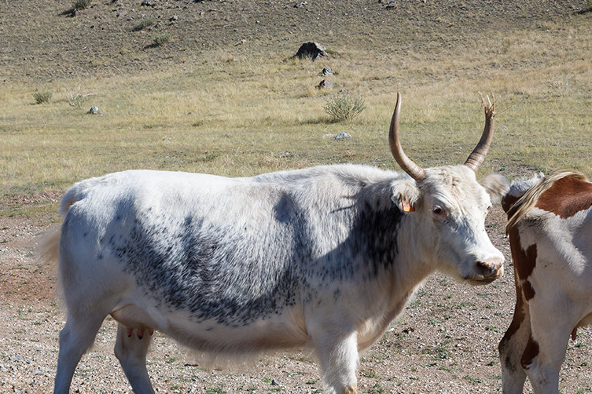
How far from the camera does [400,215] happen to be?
258 inches

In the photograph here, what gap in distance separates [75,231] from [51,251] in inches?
24.6

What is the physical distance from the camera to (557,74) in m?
38.6

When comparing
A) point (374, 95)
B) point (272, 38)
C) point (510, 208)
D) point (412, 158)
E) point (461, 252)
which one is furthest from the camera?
point (272, 38)

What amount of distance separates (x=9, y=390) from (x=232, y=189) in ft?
8.67

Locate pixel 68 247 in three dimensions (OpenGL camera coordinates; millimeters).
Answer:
(-1739, -391, -6613)

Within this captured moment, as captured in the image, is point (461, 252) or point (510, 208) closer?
point (461, 252)

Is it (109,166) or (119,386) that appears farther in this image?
(109,166)

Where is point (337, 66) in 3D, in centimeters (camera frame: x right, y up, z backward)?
(228, 708, -4628)

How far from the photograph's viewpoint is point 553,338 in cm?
666

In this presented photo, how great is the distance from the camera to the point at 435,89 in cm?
3852

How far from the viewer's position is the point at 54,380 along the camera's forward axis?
7530 mm

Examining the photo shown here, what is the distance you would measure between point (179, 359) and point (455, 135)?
1836cm

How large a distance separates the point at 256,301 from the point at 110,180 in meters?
1.54

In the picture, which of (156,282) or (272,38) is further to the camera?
(272,38)

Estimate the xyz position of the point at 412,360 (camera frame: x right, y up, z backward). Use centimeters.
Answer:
(137, -193, -984)

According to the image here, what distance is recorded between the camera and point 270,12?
58670 millimetres

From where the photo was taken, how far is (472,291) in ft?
39.4

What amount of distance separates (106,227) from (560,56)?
39.8 metres

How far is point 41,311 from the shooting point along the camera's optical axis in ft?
39.1

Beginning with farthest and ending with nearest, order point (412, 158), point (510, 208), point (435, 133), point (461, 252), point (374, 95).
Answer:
point (374, 95)
point (435, 133)
point (412, 158)
point (510, 208)
point (461, 252)

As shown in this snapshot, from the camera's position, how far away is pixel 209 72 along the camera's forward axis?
158 feet

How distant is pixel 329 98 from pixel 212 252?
32.0 m
